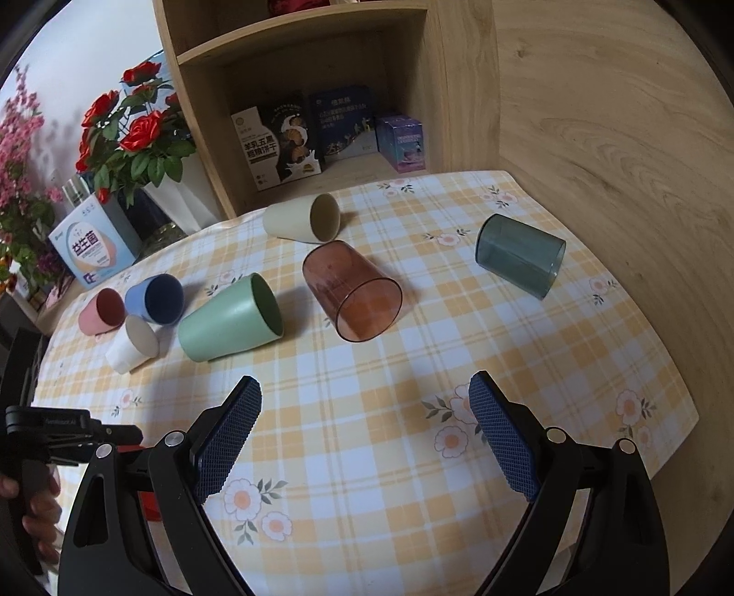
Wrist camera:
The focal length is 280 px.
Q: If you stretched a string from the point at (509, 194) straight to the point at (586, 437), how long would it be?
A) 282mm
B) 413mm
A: B)
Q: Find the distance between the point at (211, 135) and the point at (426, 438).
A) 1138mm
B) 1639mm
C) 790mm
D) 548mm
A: D)
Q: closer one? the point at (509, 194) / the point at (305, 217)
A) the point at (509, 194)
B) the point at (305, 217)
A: B)
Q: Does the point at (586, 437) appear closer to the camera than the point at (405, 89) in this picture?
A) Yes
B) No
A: A)
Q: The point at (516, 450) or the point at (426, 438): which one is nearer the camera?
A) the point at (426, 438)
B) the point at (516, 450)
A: B)
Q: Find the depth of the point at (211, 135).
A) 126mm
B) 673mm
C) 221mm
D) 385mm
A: D)
